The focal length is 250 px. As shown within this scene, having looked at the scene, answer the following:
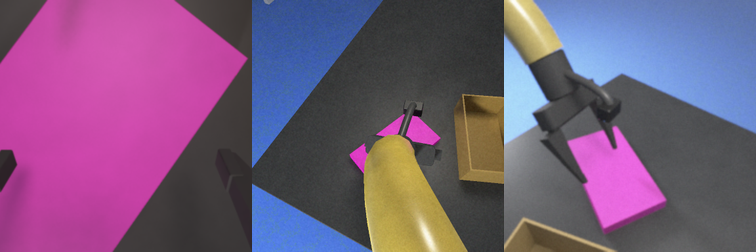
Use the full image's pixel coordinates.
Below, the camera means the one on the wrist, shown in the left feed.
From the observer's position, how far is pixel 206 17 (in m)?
0.185

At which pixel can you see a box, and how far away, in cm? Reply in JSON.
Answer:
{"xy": [92, 119], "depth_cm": 15.7}

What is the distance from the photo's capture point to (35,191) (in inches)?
6.14

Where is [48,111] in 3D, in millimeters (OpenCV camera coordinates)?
(-48, -9, 155)

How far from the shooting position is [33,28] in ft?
0.503

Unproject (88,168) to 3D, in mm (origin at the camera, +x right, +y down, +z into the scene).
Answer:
(-23, 27, 158)

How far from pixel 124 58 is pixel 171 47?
31mm

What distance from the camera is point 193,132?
6.37 inches

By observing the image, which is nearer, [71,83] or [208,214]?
[71,83]

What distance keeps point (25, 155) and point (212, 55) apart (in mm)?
134

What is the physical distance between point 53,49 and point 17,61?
0.023m

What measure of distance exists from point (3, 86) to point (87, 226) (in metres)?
0.100

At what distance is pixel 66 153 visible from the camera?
0.514 feet

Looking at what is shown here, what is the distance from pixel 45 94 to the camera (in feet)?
0.508

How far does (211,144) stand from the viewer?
7.37 inches

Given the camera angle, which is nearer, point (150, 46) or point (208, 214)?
point (150, 46)

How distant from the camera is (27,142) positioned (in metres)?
0.155
